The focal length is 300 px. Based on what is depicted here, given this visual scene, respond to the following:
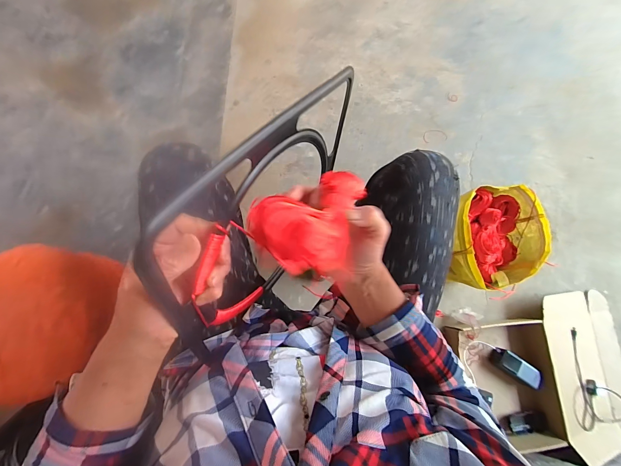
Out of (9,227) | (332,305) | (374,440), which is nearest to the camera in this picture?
(374,440)

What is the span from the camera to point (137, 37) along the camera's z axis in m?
0.97

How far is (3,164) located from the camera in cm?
85.0

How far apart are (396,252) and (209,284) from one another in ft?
0.96

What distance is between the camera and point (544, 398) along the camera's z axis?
2.644 feet

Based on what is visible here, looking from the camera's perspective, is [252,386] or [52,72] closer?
[252,386]

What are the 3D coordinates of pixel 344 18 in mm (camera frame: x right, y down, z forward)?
(117, -743, 1024)

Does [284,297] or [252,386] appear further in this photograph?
[284,297]

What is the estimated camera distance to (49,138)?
87.9 cm

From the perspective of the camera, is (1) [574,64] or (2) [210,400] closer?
(2) [210,400]

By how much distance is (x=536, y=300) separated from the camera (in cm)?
83.2

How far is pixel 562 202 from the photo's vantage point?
36.19 inches

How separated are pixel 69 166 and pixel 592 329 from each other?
1.65 m

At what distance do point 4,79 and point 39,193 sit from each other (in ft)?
1.22

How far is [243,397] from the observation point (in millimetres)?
304

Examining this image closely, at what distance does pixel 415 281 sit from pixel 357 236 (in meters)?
0.16

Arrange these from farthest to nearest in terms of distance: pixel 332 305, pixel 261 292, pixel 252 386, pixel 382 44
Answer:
pixel 382 44 > pixel 332 305 > pixel 261 292 > pixel 252 386

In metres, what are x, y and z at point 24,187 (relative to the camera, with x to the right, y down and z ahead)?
(-0.822, -0.130, 0.850)

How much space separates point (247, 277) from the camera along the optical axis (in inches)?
19.55

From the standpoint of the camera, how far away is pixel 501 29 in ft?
3.61

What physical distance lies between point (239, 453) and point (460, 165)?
3.184 feet

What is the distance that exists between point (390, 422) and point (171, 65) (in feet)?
3.78

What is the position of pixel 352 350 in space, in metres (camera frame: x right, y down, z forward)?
(0.054, 0.151, 0.381)
